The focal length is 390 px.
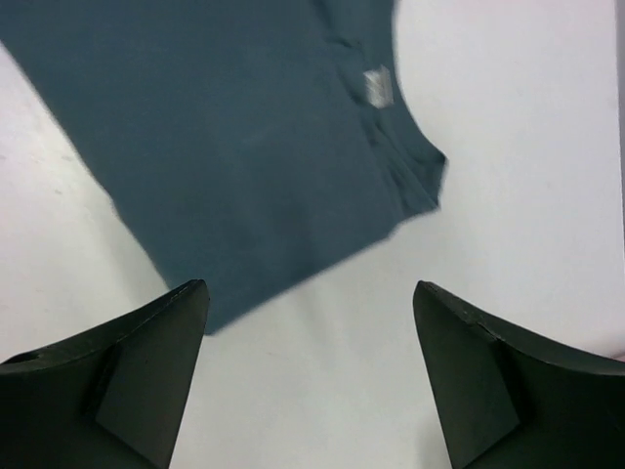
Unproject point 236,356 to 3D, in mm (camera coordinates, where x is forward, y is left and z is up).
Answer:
(344, 65, -110)

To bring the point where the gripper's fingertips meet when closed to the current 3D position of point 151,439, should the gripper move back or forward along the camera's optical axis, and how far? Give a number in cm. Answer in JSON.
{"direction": "back", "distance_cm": 5.2}

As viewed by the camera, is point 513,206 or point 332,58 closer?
point 332,58

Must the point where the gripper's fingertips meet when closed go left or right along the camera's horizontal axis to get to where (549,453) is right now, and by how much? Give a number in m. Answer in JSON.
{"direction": "right", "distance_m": 0.042}

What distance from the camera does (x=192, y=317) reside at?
0.129 metres

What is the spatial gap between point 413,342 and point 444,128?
0.210 meters

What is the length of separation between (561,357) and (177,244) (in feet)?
0.850

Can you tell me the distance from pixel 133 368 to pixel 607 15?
1.530ft

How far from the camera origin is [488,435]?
0.277 ft

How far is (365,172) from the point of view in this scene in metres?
0.308

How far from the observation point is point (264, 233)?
0.962 ft

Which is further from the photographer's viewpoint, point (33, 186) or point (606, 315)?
point (606, 315)

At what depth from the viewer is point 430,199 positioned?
344 millimetres

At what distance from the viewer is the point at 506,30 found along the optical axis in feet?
1.077

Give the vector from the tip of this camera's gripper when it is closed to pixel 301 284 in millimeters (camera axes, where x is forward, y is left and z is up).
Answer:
(192, 7, -25)

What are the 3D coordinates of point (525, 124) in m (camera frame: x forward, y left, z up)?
(0.356, -0.203, 0.101)

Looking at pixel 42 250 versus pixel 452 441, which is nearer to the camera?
pixel 452 441

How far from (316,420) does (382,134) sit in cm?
28.2

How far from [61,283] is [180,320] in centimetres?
23.0

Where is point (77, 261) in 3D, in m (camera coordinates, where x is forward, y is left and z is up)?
(0.290, 0.176, -0.022)

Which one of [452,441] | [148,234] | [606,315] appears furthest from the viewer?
[606,315]

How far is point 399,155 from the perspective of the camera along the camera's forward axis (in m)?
0.327

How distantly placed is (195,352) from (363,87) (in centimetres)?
24.2

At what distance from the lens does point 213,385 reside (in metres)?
0.345

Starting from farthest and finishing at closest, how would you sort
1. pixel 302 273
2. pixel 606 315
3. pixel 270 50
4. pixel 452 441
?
1. pixel 606 315
2. pixel 302 273
3. pixel 270 50
4. pixel 452 441

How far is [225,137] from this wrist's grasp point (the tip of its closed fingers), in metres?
0.151

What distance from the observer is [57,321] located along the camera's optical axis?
0.297 metres
